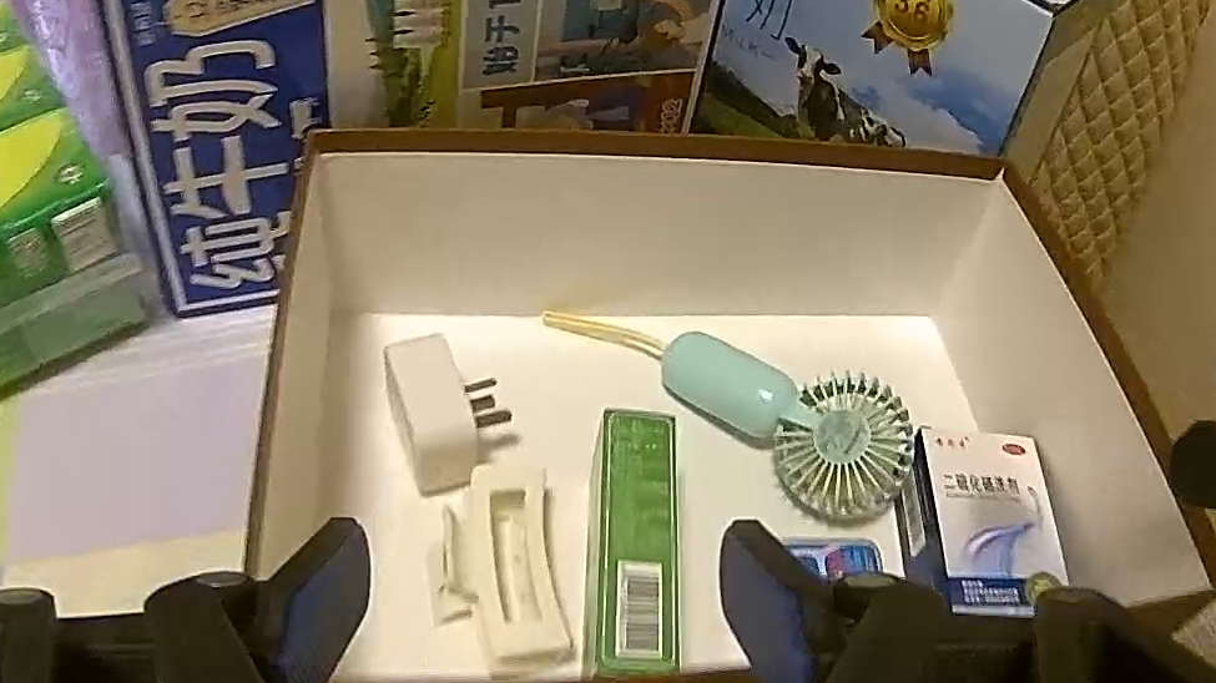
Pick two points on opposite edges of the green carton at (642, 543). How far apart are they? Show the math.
Real span ≈ 3.3 cm
Edges: (590, 543), (679, 543)
Span in the image = 679 − 590 = 89 px
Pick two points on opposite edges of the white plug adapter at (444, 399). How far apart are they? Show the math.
Real span ≈ 6.2 cm
Edges: (421, 336), (471, 471)
Span in the image = √((471 − 421)² + (471 − 336)²) = 144 px
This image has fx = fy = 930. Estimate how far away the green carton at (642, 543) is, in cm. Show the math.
Depth = focal length × real span ÷ span in the image = 930 × 3.3 ÷ 89 = 34.5 cm
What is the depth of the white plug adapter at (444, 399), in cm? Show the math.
Depth = focal length × real span ÷ span in the image = 930 × 6.2 ÷ 144 = 40.0 cm
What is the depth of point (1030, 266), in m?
0.408
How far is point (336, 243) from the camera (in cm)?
43.3
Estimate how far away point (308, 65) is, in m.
0.376
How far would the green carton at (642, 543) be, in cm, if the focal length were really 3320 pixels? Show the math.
Depth = focal length × real span ÷ span in the image = 3320 × 3.3 ÷ 89 = 123.1 cm
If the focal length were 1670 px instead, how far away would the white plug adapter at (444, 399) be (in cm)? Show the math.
Depth = focal length × real span ÷ span in the image = 1670 × 6.2 ÷ 144 = 71.9 cm
